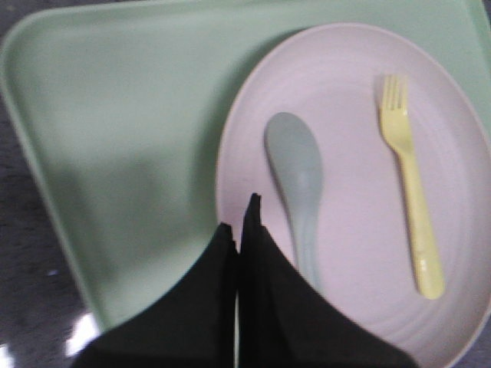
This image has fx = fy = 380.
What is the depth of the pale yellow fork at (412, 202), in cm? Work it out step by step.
Actual size: about 16.2 cm
Endpoints: (388, 75), (430, 298)
Apparent size = sqrt((430 - 388)^2 + (298 - 75)^2) = 227 px
Depth = focal length * actual size / apparent size = 380 * 16.2 / 227 = 27.1 cm
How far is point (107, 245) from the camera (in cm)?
19.1
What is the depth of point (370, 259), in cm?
26.1
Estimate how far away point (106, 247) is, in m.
0.191
